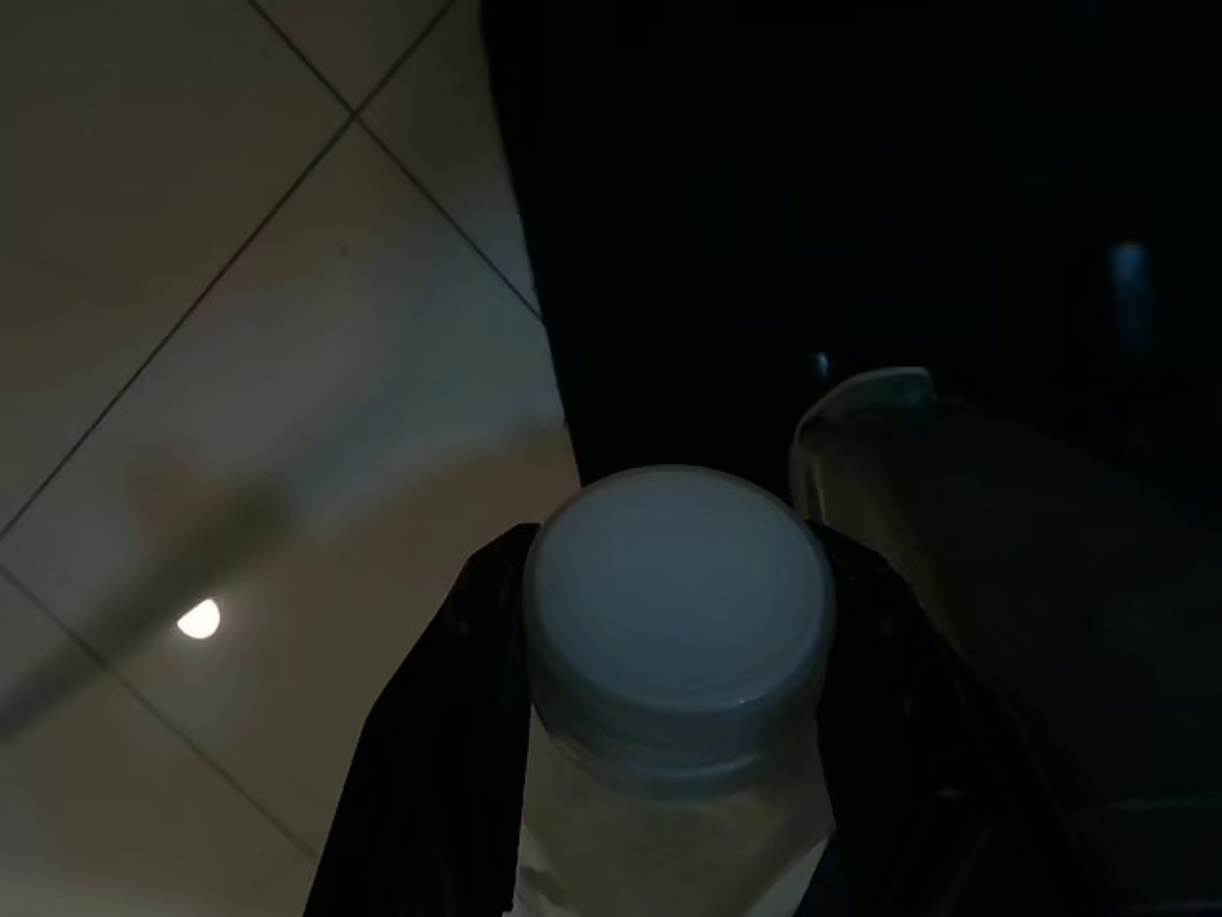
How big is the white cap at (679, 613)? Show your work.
Physical size ≈ 4.0 cm
Edge pixels: (679, 467), (679, 791)
Size in pixels = 791 - 467 = 324 px
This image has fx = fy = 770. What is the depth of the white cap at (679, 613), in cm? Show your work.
Distance from the camera = focal length × physical size / size in pixels = 770 × 4.0 / 324 = 9.5 cm
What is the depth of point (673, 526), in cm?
9.5
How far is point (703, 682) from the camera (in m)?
0.082
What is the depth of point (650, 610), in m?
0.087
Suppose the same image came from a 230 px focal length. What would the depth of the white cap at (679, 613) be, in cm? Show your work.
Distance from the camera = focal length × physical size / size in pixels = 230 × 4.0 / 324 = 2.8 cm
